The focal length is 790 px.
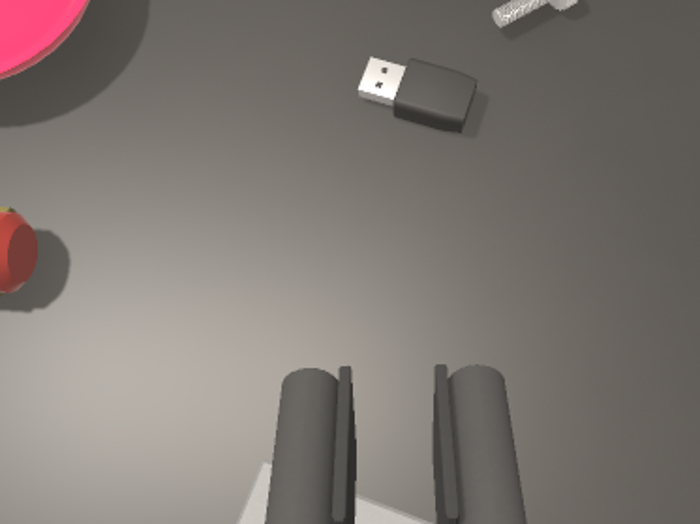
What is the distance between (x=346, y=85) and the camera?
24.7 centimetres

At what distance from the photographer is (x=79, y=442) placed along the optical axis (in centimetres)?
21.9

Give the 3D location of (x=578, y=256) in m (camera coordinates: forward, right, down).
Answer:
(0.225, 0.066, -0.002)

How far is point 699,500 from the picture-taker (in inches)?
7.97

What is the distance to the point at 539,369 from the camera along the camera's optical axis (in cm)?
21.6

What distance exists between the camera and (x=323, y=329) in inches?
8.81

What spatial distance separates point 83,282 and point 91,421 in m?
0.04

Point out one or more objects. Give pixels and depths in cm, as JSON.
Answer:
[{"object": "plug", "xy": [421, 92], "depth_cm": 23.3}]

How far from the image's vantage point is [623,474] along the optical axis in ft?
0.68

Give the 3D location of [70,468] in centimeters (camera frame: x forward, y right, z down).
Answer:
(21.7, -7.4, 5.5)

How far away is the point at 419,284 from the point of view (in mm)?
226

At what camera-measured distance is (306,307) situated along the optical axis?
0.23m

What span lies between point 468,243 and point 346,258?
3.6 centimetres
